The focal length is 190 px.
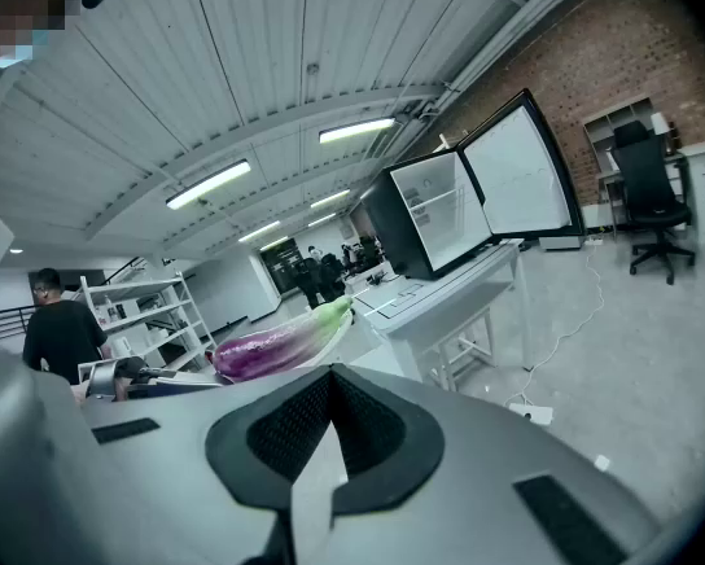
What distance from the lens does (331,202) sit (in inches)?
195.89

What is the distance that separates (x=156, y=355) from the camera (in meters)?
3.441

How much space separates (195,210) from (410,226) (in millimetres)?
3968

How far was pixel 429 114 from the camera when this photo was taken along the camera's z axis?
2.657m

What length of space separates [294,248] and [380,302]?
4.448 meters

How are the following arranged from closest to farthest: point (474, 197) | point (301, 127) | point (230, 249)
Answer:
point (474, 197), point (301, 127), point (230, 249)

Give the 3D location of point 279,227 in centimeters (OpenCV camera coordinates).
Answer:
(-192.5, -146.0, 482.8)

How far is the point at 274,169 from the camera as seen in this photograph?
9.974ft

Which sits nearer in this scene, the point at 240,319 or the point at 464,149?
the point at 464,149

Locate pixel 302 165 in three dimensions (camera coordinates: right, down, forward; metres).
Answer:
(-0.954, -2.329, 3.422)

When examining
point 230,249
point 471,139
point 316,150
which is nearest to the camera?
point 471,139

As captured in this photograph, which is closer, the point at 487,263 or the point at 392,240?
the point at 487,263

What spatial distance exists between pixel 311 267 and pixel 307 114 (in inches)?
79.74

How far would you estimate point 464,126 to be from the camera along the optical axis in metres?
2.518

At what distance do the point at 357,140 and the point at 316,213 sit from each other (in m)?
2.158

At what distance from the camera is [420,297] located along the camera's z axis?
70.3 centimetres

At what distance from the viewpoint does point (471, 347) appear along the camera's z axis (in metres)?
1.212

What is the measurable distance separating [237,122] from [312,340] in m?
2.693

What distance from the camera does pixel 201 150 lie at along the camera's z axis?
1.633m

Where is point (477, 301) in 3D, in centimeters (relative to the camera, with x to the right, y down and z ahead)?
(56.1, 8.7, 81.4)

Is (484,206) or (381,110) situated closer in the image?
(484,206)

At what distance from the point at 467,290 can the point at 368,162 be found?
4620 millimetres

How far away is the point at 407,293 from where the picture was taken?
0.793m
